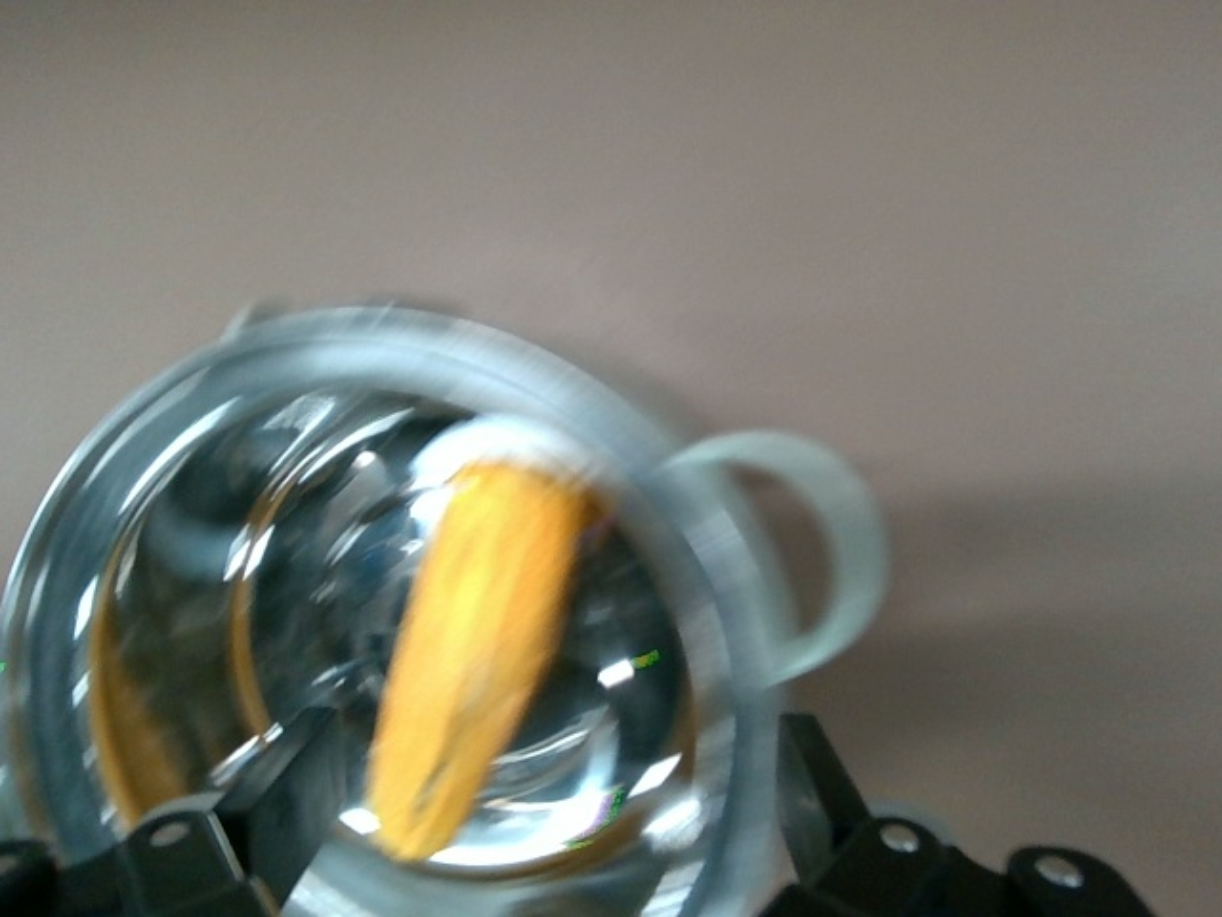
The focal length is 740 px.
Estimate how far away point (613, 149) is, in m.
0.322
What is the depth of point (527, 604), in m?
0.230
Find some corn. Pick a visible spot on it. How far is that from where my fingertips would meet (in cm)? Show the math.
Where the fingertips would meet: pixel (567, 730), depth ≈ 16.4 cm
Corn: pixel (478, 639), depth ≈ 22.6 cm
Forward = object depth - fingertip depth = 22.6 - 16.4 = 6.2 cm
Right of the fingertips ≈ -3.1 cm
Down from the fingertips ≈ -0.5 cm
Distance = √(forward² + right² + down²) = √(6.2² + (-3.1)² + (-0.5)²) = 6.9 cm
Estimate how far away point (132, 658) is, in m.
0.248
